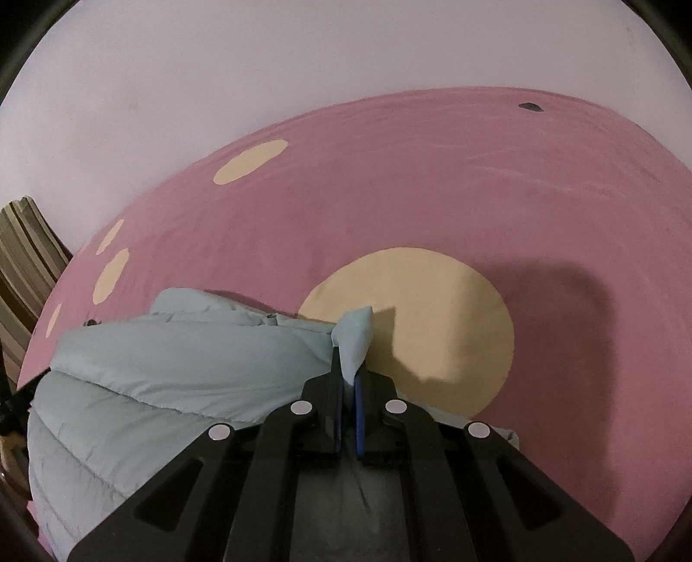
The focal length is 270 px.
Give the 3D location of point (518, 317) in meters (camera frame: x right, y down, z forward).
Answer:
(0.082, 0.014, 0.110)

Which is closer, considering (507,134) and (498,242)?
(498,242)

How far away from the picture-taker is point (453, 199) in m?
0.172

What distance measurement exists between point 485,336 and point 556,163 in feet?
0.668

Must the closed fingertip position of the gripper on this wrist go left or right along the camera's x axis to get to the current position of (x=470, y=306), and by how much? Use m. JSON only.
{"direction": "right", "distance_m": 0.058}

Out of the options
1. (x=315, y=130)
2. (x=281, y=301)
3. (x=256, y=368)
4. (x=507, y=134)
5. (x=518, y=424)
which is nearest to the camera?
(x=518, y=424)

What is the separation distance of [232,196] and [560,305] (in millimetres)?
319

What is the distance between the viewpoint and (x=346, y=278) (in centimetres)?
15.3

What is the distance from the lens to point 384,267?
150mm

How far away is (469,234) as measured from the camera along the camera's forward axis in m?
0.148

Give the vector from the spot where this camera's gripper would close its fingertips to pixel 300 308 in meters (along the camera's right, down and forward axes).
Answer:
(-0.028, -0.026, 0.019)

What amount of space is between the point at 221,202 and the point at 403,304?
0.830 feet

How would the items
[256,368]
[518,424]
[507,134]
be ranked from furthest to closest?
[507,134]
[256,368]
[518,424]

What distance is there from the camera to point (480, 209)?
0.520 feet

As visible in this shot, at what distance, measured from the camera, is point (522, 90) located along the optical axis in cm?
32.3

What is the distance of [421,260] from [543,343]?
0.263ft

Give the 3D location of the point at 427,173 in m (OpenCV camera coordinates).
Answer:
(0.065, -0.096, 0.199)

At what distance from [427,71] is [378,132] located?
10.50 inches

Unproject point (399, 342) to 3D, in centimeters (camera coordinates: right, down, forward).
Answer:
(2.3, 2.5, 12.1)

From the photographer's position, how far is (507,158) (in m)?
0.191

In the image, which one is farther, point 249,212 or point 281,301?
point 249,212

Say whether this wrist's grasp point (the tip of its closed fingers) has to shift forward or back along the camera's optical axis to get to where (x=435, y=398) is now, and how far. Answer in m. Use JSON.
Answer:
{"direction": "back", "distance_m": 0.027}

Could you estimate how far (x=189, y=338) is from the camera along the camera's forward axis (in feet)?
0.468

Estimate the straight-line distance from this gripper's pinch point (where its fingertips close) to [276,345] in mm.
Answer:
39

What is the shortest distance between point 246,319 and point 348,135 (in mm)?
263

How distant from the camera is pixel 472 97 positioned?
31.6 centimetres
